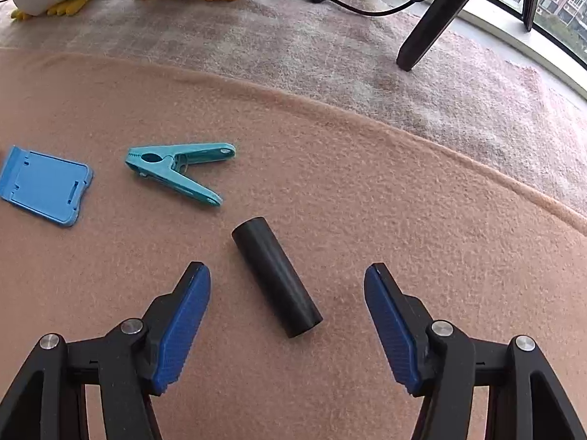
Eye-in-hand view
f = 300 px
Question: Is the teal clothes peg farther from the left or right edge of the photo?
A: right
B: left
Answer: A

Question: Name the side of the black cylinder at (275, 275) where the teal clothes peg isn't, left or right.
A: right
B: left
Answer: A

